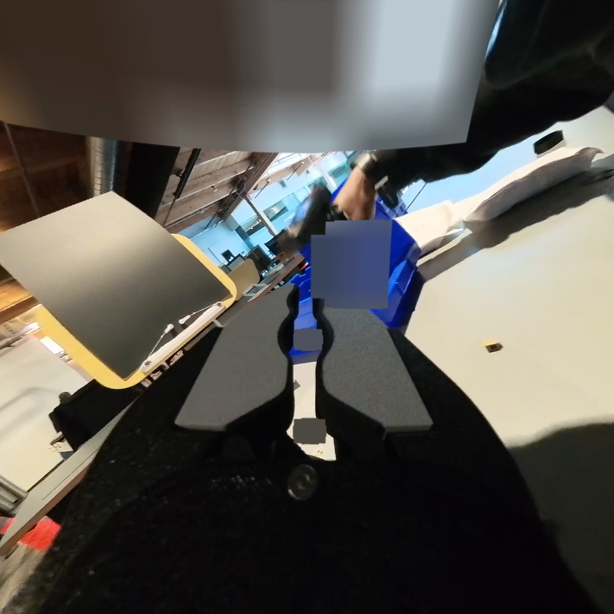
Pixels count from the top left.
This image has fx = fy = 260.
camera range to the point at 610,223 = 269mm
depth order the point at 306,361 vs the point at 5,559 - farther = the point at 5,559
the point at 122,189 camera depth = 3552mm
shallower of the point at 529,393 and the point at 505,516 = the point at 505,516
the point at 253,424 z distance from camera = 65mm
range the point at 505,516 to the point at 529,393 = 187mm
